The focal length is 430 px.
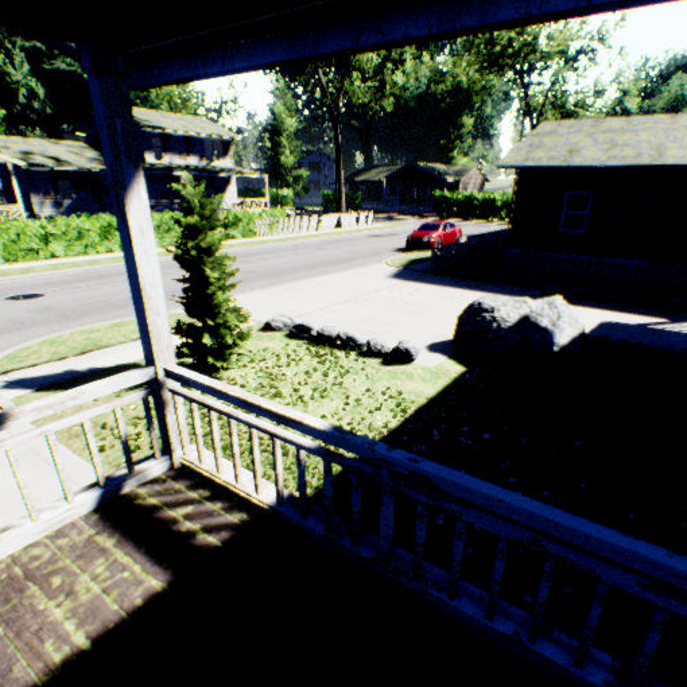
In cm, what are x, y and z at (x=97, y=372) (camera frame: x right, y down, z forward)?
(-490, 62, 895)

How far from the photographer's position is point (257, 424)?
3.43 metres

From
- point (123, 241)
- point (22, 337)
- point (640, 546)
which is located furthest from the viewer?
point (22, 337)

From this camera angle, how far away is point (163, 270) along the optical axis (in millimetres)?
20130

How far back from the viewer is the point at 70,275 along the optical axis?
18905 mm

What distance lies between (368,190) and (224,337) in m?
70.8

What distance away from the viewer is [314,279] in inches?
713

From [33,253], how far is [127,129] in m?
22.1

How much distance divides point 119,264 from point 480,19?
22.0 metres

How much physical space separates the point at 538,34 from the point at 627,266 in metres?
47.2

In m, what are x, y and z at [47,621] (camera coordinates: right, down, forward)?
(-1.91, 1.81, 2.80)

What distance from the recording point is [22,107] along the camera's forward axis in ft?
178

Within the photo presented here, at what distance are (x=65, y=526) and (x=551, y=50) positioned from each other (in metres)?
61.3

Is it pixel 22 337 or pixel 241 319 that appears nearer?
pixel 241 319

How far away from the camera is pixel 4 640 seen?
2.69 meters

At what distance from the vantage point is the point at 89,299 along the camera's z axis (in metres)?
14.9

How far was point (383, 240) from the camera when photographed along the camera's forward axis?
104 ft

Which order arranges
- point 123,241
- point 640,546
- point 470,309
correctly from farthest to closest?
1. point 470,309
2. point 123,241
3. point 640,546

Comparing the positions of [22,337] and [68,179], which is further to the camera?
[68,179]

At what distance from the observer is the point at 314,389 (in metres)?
8.25

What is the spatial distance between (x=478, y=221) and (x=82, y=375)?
156 feet

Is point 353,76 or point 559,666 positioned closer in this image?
point 559,666

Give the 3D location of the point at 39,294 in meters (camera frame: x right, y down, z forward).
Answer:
(-10.38, -1.61, 15.66)
